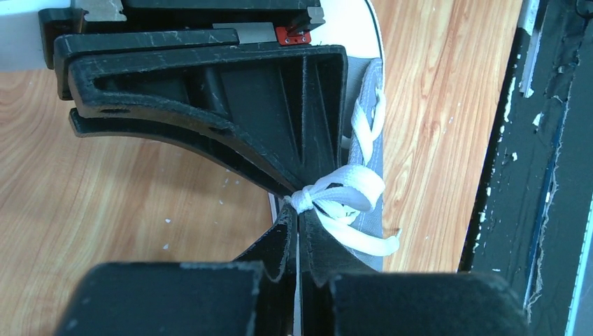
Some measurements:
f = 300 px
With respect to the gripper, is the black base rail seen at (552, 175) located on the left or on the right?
right
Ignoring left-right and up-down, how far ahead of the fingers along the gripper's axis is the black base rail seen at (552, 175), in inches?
3.7 in
